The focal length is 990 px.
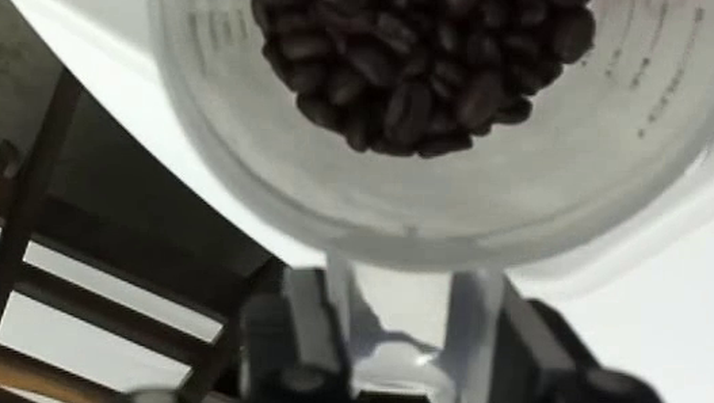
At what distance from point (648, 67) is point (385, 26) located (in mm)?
41

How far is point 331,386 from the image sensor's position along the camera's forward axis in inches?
5.03

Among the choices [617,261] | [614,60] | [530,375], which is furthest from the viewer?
[617,261]

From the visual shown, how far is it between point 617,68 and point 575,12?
0.45 inches

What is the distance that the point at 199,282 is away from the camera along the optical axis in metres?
1.054

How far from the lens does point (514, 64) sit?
17.2 cm

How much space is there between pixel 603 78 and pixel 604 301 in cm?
30.3

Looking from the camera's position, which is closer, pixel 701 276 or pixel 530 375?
pixel 530 375

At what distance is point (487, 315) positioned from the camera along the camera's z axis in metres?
0.155

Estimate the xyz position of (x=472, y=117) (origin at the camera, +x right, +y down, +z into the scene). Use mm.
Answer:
(19, -14, 172)

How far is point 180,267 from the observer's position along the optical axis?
106.1 cm

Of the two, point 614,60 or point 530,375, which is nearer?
point 530,375

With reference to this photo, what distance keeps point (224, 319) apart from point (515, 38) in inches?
34.82

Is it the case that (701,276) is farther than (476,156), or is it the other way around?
(701,276)

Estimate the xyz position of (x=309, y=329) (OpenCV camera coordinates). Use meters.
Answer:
(-0.007, 0.019, 0.147)

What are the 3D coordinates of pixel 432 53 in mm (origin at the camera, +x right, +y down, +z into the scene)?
(12, -25, 170)

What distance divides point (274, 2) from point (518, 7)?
40 millimetres

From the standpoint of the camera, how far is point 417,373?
16.2 centimetres

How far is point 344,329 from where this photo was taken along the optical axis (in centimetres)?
15.1

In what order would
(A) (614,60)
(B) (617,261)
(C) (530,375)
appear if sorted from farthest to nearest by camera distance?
(B) (617,261) → (A) (614,60) → (C) (530,375)

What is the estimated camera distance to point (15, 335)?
981mm

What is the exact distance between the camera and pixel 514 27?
170mm
